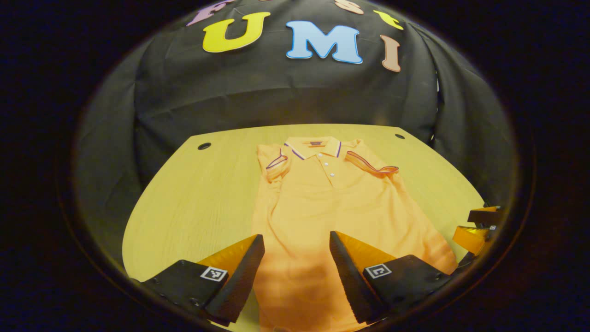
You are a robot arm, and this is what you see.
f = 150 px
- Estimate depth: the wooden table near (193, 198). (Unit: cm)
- Around 27.2 cm.
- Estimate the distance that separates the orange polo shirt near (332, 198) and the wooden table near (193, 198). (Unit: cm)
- It comes to 30.6 cm.
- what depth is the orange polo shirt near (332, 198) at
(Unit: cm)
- 28.4 cm.
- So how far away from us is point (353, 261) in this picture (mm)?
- Its depth is about 82 mm.
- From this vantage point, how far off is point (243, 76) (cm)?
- About 52.2 cm.
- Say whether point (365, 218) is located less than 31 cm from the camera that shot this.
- Yes.
